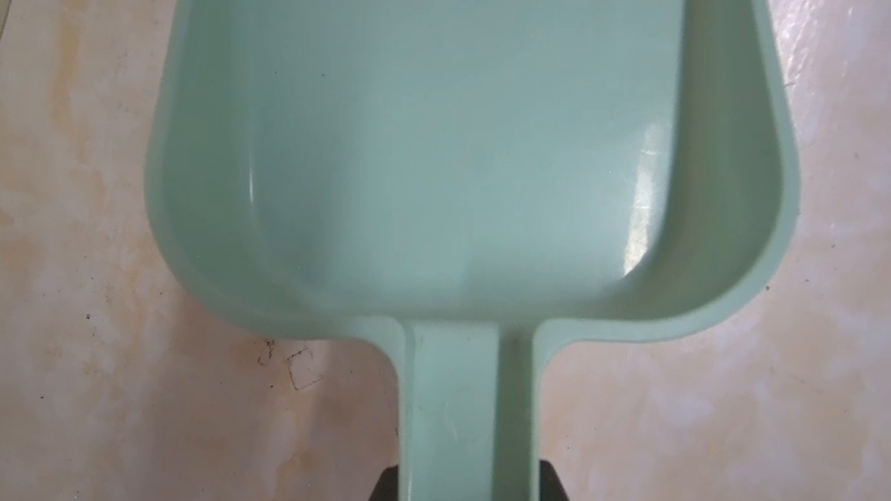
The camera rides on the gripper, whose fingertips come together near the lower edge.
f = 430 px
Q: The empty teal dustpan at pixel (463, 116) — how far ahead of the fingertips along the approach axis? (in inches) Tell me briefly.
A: About 2.5 inches, forward only.
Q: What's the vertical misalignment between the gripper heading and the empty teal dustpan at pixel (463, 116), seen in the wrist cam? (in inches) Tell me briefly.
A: Jog 2.6 inches up.
